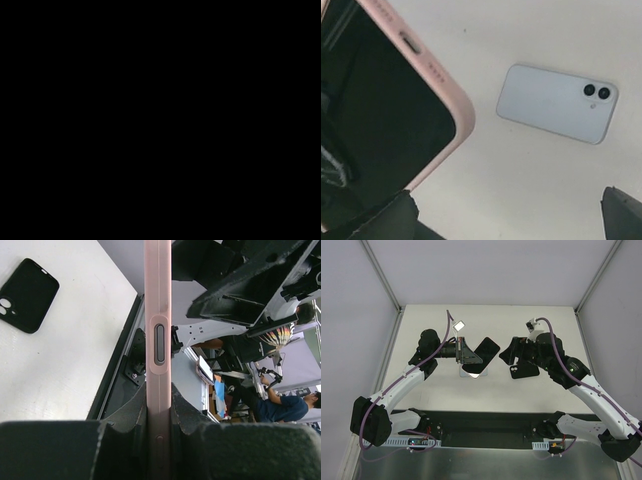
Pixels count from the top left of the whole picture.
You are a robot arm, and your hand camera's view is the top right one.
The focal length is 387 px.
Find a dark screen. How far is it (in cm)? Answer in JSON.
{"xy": [372, 98], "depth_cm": 17.0}
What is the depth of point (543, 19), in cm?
48.8
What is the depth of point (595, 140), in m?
0.429
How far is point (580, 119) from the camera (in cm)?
44.0
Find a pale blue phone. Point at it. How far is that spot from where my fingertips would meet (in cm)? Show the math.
Where the fingertips would meet: at (508, 197), depth ~ 14.9 cm
Pale blue phone: at (557, 103), depth ~ 45.6 cm
Forward = object depth - fingertip depth = 45.6 - 14.9 = 30.7 cm
Right of the fingertips ~ 5.5 cm
Down from the fingertips ~ -7.6 cm
Straight-line distance = sqrt(forward**2 + right**2 + down**2) = sqrt(30.7**2 + 5.5**2 + (-7.6)**2) = 32.1 cm
